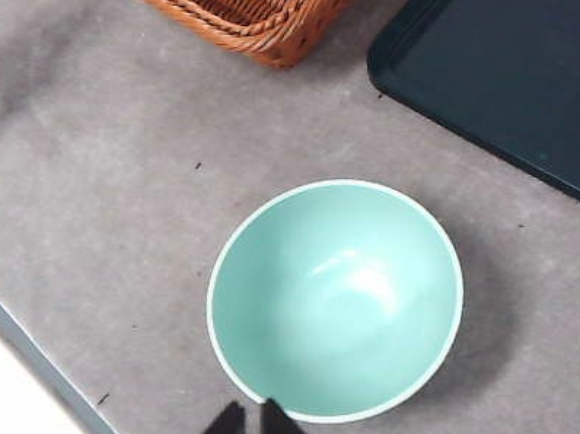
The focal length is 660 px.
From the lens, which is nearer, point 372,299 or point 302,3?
point 372,299

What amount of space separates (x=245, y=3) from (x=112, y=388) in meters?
0.277

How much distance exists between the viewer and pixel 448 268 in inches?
11.87

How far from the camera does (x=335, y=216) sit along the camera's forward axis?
1.138 feet

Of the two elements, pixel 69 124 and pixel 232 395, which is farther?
pixel 69 124

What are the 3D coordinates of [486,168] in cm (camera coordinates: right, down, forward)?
(10.8, -2.7, 37.6)

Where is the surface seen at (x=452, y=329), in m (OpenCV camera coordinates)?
(0.071, 0.050, 0.289)

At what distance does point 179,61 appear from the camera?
47.3 cm

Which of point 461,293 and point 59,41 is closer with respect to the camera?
point 461,293

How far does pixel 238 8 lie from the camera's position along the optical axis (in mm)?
470

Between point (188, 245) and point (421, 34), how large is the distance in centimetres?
19.6

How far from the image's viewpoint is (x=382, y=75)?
1.368 feet

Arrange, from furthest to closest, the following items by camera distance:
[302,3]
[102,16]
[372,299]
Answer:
[102,16], [302,3], [372,299]

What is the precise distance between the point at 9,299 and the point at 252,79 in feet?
0.713

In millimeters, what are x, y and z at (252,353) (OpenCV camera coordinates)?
(-19, 69, 329)

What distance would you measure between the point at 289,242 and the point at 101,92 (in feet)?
0.702

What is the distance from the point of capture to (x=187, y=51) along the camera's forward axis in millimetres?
476

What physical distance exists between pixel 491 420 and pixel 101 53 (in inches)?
14.69

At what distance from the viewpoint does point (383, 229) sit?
0.338 m

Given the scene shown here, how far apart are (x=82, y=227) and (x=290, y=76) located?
17.0cm

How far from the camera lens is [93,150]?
458 mm

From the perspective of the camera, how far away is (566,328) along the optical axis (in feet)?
1.070

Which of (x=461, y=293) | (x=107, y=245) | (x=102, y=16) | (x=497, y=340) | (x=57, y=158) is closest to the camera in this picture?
(x=461, y=293)
